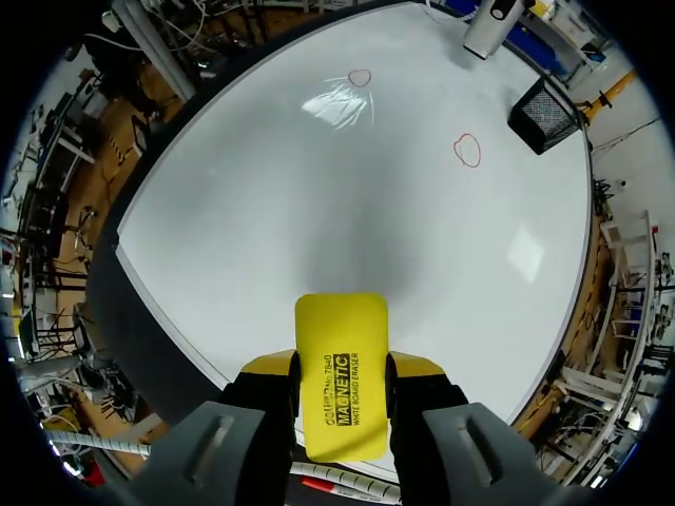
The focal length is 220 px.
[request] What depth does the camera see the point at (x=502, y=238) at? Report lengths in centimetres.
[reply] ~19.2 centimetres
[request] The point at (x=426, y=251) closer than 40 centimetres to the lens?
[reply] yes
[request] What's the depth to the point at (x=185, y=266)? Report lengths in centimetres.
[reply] ~18.7 centimetres
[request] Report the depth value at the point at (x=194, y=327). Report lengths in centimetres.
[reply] ~18.0 centimetres
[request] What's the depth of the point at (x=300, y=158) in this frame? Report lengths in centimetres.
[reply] ~19.9 centimetres
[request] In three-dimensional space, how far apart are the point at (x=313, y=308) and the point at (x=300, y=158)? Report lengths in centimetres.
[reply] ~15.5 centimetres
